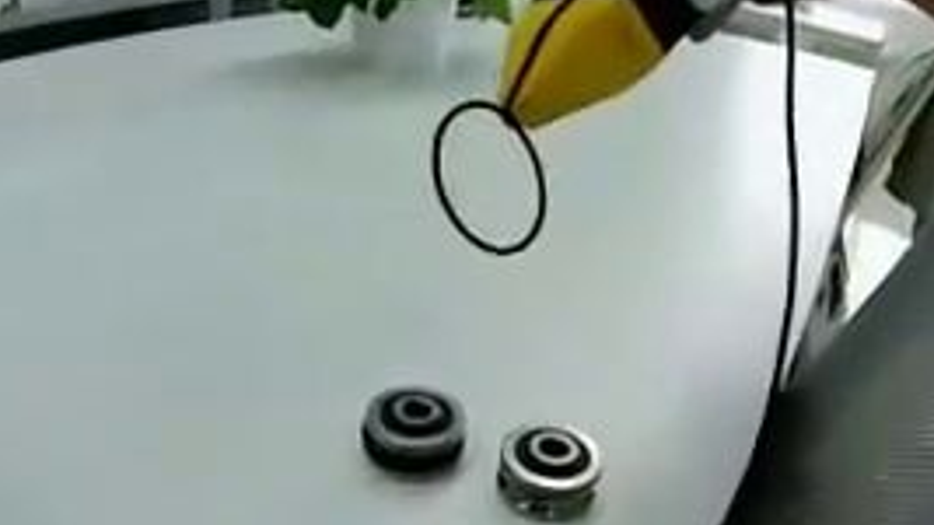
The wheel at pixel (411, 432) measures 1.6 in across.
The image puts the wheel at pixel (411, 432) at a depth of 11.7 in.
